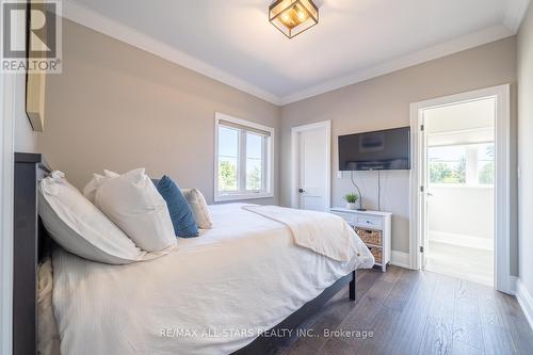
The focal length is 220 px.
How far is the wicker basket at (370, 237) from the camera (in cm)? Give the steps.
Edge pixels: (357, 233), (382, 237)
True size: about 34.1 cm
Size in the image = sqrt((382 - 357)^2 + (237 - 233)^2) = 25 px
Distance from the camera = focal length * true size / size in the image = 220 * 34.1 / 25 = 300.1 cm
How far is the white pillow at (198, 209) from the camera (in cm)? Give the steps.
Edge pixels: (190, 188), (208, 229)
True size: about 33.7 cm
Size in the image = sqrt((208 - 190)^2 + (229 - 188)^2) = 45 px
Distance from the camera = focal length * true size / size in the image = 220 * 33.7 / 45 = 164.8 cm
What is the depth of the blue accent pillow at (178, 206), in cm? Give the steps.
Edge pixels: (164, 175), (190, 238)
True size: about 42.9 cm
Size in the image = sqrt((190 - 164)^2 + (238 - 175)^2) = 68 px
Distance from the camera = focal length * true size / size in the image = 220 * 42.9 / 68 = 138.8 cm
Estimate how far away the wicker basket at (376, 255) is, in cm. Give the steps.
Edge pixels: (376, 246), (376, 263)
True size: about 21.8 cm
Size in the image = 263 - 246 = 17 px
Distance from the camera = focal length * true size / size in the image = 220 * 21.8 / 17 = 282.1 cm
